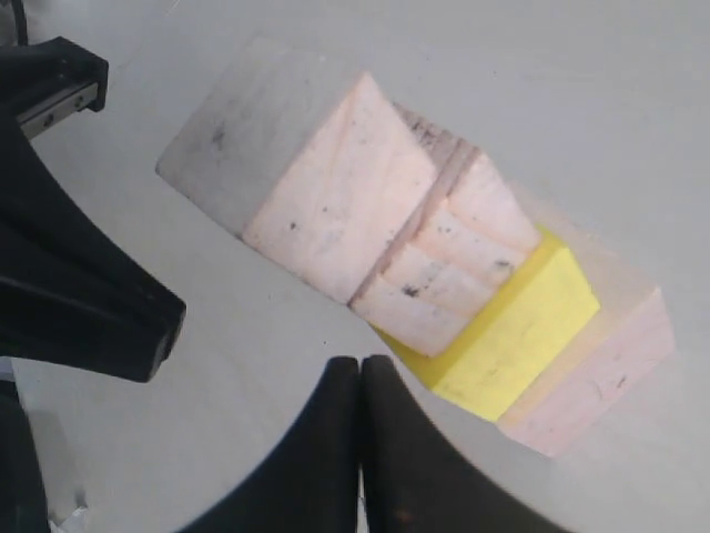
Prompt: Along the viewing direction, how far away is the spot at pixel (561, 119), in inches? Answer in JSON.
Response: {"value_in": 13.6}

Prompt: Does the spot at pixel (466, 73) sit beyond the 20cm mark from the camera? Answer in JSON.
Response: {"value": true}

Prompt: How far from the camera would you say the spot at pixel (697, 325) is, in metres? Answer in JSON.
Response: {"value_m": 0.260}

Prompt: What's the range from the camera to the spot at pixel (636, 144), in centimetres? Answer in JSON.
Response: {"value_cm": 31.3}

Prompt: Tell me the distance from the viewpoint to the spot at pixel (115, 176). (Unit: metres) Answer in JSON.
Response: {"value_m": 0.622}

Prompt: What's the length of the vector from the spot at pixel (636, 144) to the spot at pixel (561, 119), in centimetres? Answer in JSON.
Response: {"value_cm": 4.9}

